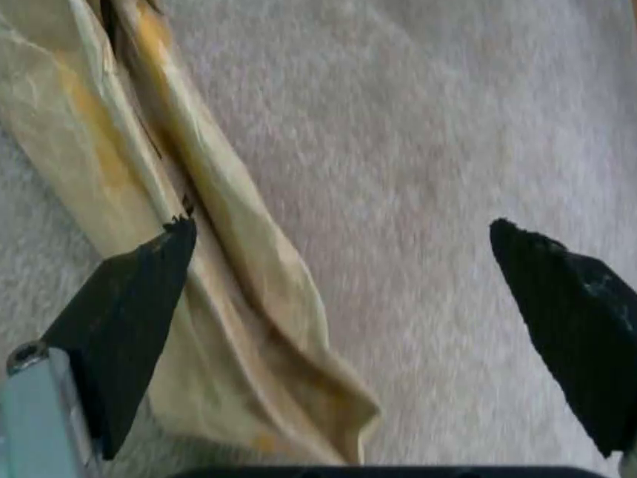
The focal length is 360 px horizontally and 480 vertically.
### In this picture, how far from the camera is the spot at (51, 37)?
12.9 centimetres.

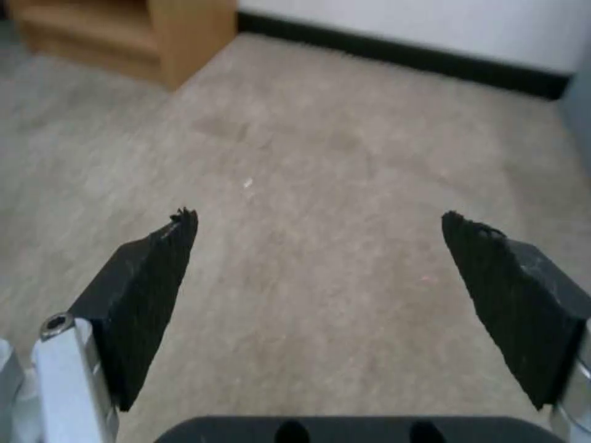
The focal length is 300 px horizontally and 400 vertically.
### In this picture, how far from the camera is the spot at (233, 367)?
31.6 centimetres.

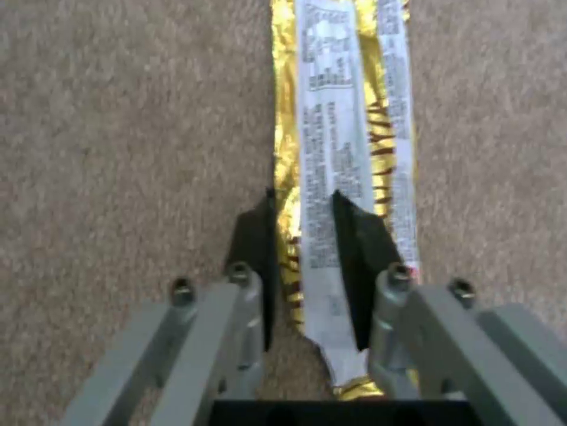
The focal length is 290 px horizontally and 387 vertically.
### In this picture, how far from the camera is the spot at (44, 372)?
10.8 centimetres.

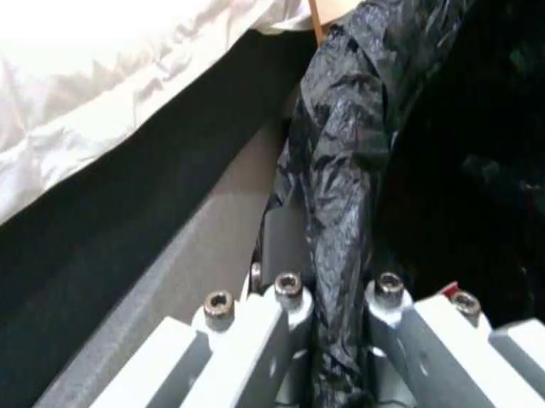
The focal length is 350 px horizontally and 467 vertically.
### In this picture, how far from the camera is the spot at (72, 1)?
31.1 centimetres.

